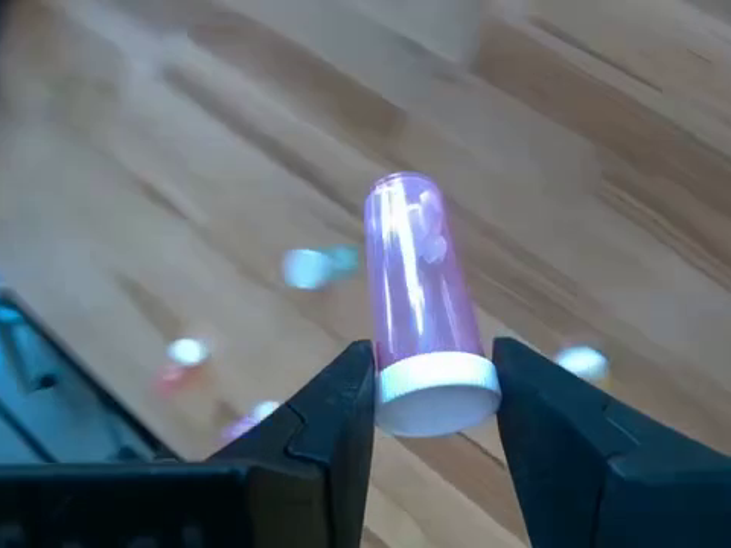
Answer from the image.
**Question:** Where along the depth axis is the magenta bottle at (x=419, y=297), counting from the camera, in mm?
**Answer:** It's 106 mm away.

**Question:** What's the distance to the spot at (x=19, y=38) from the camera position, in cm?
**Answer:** It's about 51.4 cm away.

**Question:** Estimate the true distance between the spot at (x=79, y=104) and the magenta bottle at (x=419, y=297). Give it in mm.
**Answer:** Best guess: 510 mm.

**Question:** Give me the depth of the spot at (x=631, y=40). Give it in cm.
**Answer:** Around 29.0 cm.

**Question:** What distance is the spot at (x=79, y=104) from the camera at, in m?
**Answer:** Its depth is about 0.491 m.

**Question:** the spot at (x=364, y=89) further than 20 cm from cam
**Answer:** Yep

